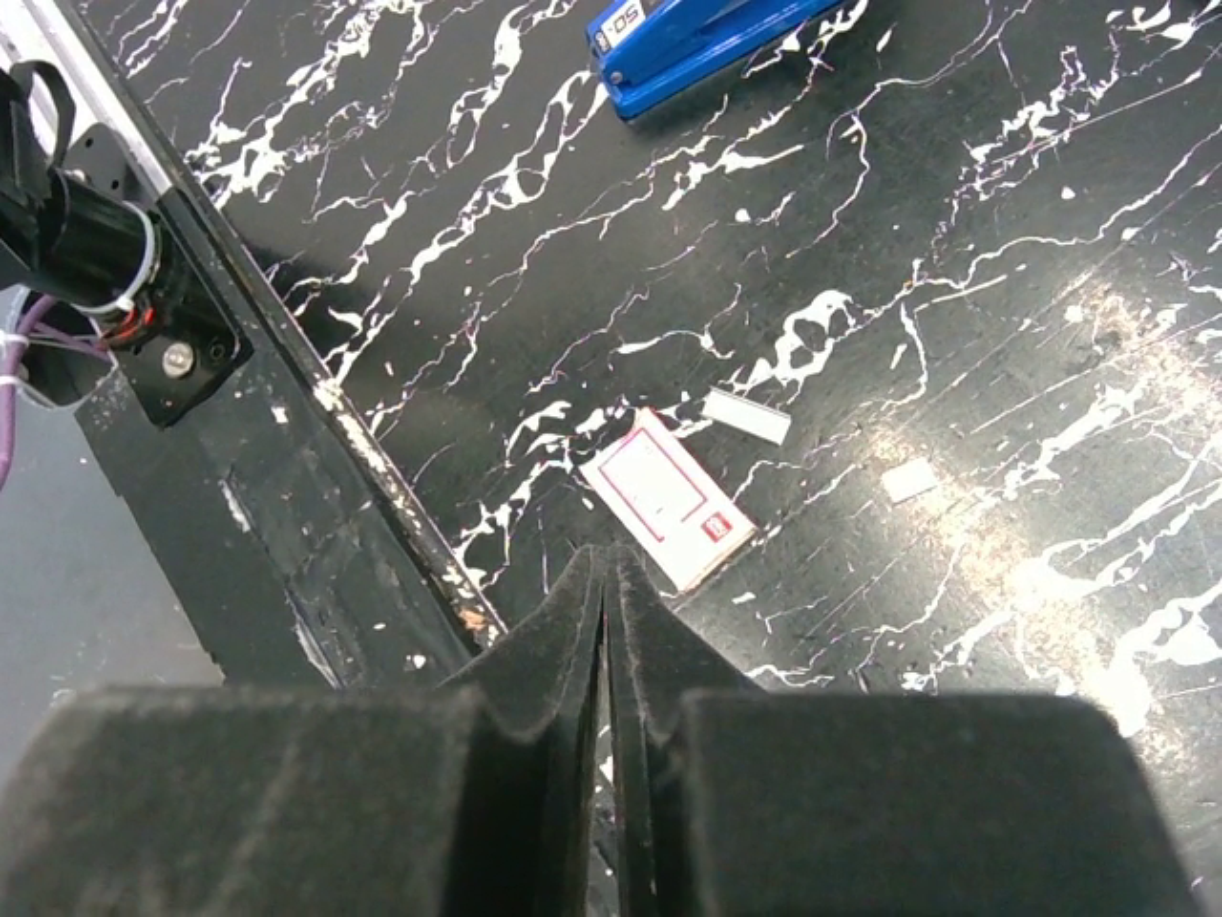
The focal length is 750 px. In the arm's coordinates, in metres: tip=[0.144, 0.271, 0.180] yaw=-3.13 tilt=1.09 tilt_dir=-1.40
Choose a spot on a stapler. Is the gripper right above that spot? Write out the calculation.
Stapler: pixel (655, 46)
Going straight down, the gripper lands at: (731, 590)
Error right in the image ≈ -0.019 m
Error up in the image ≈ 0.231 m
Image right, in the arm's axes = (cos(yaw), sin(yaw)) = (cos(-3.13), sin(-3.13)) = (-1.000, -0.012)
Image up, in the arm's axes = (-sin(yaw), cos(yaw)) = (0.012, -1.000)
Move = error right × image right + error up × image up = -0.019 × (-1.000, -0.012) + 0.231 × (0.012, -1.000) = (0.022, -0.231) m
New position = tip + move = (0.144, 0.271) + (0.022, -0.231) = (0.166, 0.040) m
Length of the move = √(0.022² + (-0.231)²) = 0.232 m
Lined up (within 0.02 m)? 0.232 ≥ 0.02, so no
